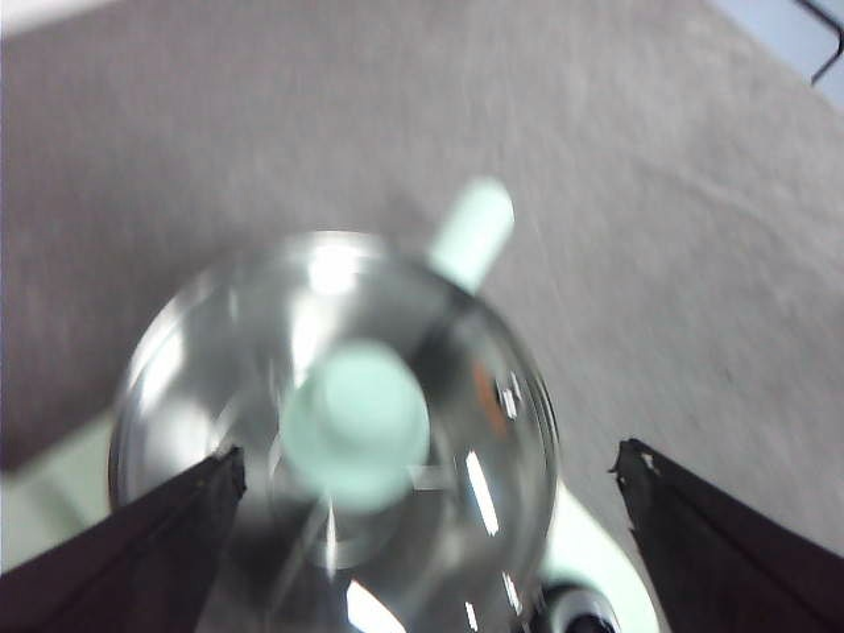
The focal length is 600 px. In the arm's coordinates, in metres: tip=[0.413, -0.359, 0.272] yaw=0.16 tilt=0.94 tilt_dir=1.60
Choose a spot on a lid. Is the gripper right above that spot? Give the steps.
Lid: at (435, 550)
Where the gripper would land: (375, 577)
Offset right in the image ≈ 0.023 m
Offset up in the image ≈ 0.009 m
Image right, in the arm's axes = (cos(yaw), sin(yaw)) = (cos(0.16), sin(0.16)) = (0.987, 0.159)
Image up, in the arm's axes = (-sin(yaw), cos(yaw)) = (-0.159, 0.987)
Move = offset right * image right + offset up * image up = 0.023 * (0.987, 0.159) + 0.009 * (-0.159, 0.987) = (0.021, 0.013) m
Goal = tip + move = (0.413, -0.359) + (0.021, 0.013) = (0.434, -0.346) m
Distance to move = sqrt(0.021^2 + 0.013^2) = 0.025 m
Lined up (within 0.02 m)? 0.025 >= 0.02, so no
